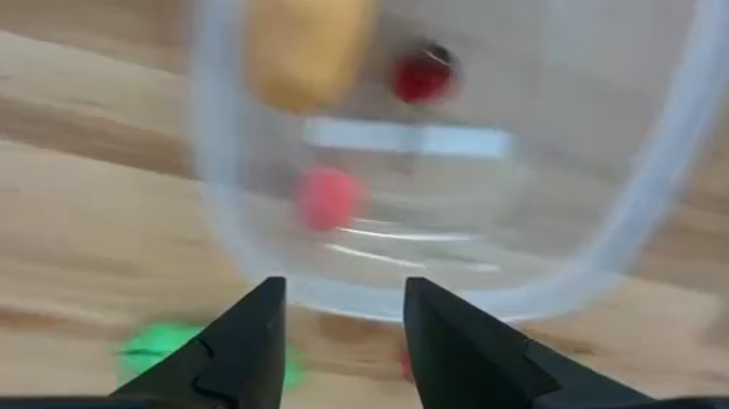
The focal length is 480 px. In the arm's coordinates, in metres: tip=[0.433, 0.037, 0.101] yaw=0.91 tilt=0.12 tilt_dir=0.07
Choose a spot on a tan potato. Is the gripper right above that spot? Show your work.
Tan potato: at (311, 6)
Where the gripper would land: (313, 154)
Gap right in the picture: about -0.004 m
Gap up in the picture: about 0.060 m
Picture right, in the arm's axes = (cos(yaw), sin(yaw)) = (cos(0.91), sin(0.91)) = (0.614, 0.790)
Picture up, in the arm's axes = (-sin(yaw), cos(yaw)) = (-0.790, 0.614)
Move = gap right * picture right + gap up * picture up = -0.004 * (0.614, 0.790) + 0.060 * (-0.790, 0.614) = (-0.050, 0.034) m
Target = tip + move = (0.433, 0.037) + (-0.050, 0.034) = (0.383, 0.071) m
Distance to move = sqrt((-0.050)^2 + 0.034^2) = 0.060 m
Lined up (within 0.02 m)? 0.060 >= 0.02, so no
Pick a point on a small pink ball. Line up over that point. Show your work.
Small pink ball: at (328, 201)
Where the gripper would land: (313, 154)
Gap right in the picture: about 0.006 m
Gap up in the picture: about -0.022 m
Picture right, in the arm's axes = (cos(yaw), sin(yaw)) = (cos(0.91), sin(0.91)) = (0.614, 0.790)
Picture up, in the arm's axes = (-sin(yaw), cos(yaw)) = (-0.790, 0.614)
Move = gap right * picture right + gap up * picture up = 0.006 * (0.614, 0.790) + (-0.022) * (-0.790, 0.614) = (0.021, -0.009) m
Target = tip + move = (0.433, 0.037) + (0.021, -0.009) = (0.454, 0.028) m
Distance to move = sqrt(0.021^2 + (-0.009)^2) = 0.023 m
Lined up already (within 0.02 m)? 0.023 >= 0.02, so no
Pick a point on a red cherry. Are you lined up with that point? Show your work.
Red cherry: at (423, 73)
Where the gripper would land: (313, 154)
Gap right in the picture: about 0.040 m
Gap up in the picture: about 0.036 m
Picture right, in the arm's axes = (cos(yaw), sin(yaw)) = (cos(0.91), sin(0.91)) = (0.614, 0.790)
Picture up, in the arm's axes = (-sin(yaw), cos(yaw)) = (-0.790, 0.614)
Move = gap right * picture right + gap up * picture up = 0.040 * (0.614, 0.790) + 0.036 * (-0.790, 0.614) = (-0.004, 0.054) m
Target = tip + move = (0.433, 0.037) + (-0.004, 0.054) = (0.429, 0.091) m
Distance to move = sqrt((-0.004)^2 + 0.054^2) = 0.054 m
Lined up (within 0.02 m)? 0.054 >= 0.02, so no
